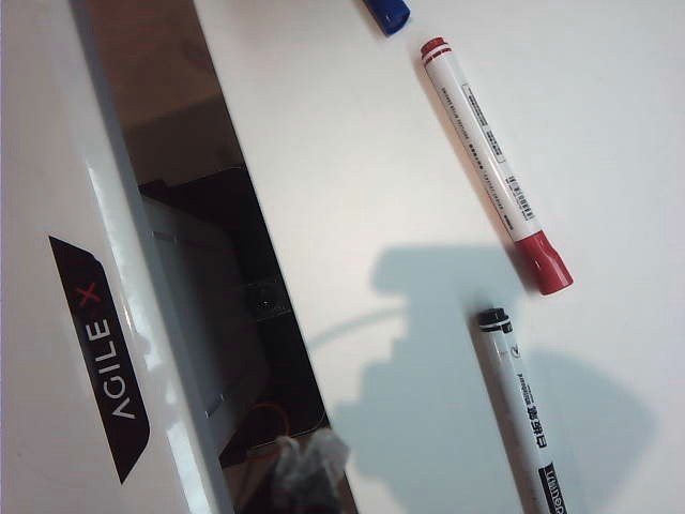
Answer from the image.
So which is further, the surface at (506, 165) or the surface at (109, 383)?
Answer:
The surface at (109, 383).
what's the real distance the surface at (482, 410) to the surface at (109, 383)
Answer:
Roughly 21.5 centimetres.
Camera-to-surface at (232, 205) range?
Answer:
Roughly 94.7 centimetres.
Quick one: depth of the surface at (561, 30)?
Answer:
Roughly 25.3 centimetres.
depth from camera for the surface at (497, 365)
Answer:
Roughly 24.9 centimetres.
please estimate depth for the surface at (370, 490)
Answer:
Roughly 26.5 centimetres.
Work out how far the surface at (370, 490) is from the surface at (232, 205).
Answer:
Roughly 75.7 centimetres.
